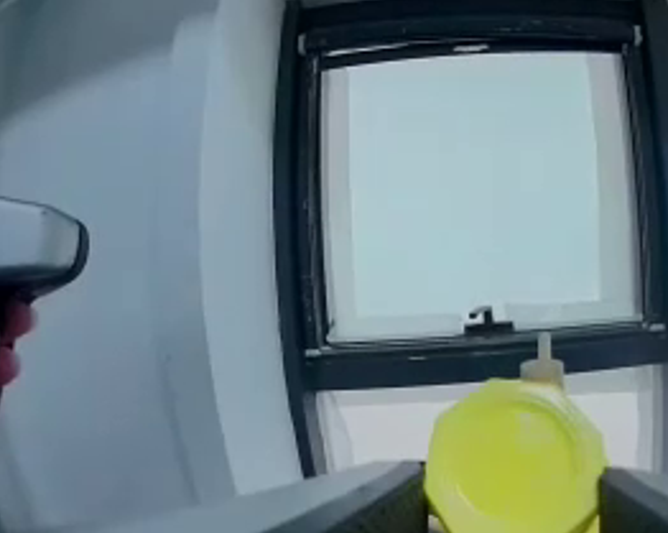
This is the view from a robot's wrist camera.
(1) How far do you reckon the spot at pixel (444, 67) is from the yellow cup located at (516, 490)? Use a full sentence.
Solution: The segment joining the spot at pixel (444, 67) and the yellow cup located at (516, 490) has a length of 101.5cm.
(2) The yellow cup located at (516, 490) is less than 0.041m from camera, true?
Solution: No
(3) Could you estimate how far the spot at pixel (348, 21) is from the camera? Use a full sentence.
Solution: The spot at pixel (348, 21) has a depth from the camera of 92.3cm.
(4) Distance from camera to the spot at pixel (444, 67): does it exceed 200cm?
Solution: No
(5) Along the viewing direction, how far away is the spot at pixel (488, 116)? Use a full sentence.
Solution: The spot at pixel (488, 116) sits 86.2cm from the camera.
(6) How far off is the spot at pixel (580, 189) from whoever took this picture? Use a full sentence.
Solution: Seen from the camera, the spot at pixel (580, 189) lies at a depth of 78.6cm.
